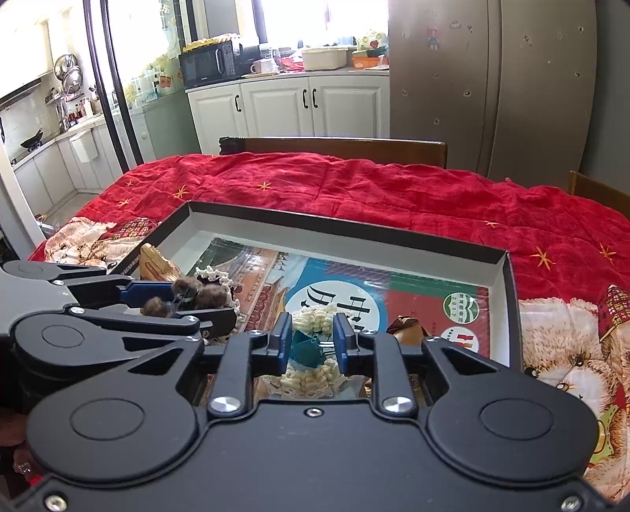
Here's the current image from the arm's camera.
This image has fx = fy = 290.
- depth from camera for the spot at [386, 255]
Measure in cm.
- Its depth is about 23.7 cm.
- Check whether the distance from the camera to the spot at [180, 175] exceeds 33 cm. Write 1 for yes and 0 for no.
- 1
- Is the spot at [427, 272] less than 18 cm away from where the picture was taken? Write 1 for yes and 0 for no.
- 0
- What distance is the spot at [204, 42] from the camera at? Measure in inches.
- 56.4 in from the camera.
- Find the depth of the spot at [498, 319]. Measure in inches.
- Looks like 7.0 in.
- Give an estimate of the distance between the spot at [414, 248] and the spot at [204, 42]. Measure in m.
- 1.938 m or so.
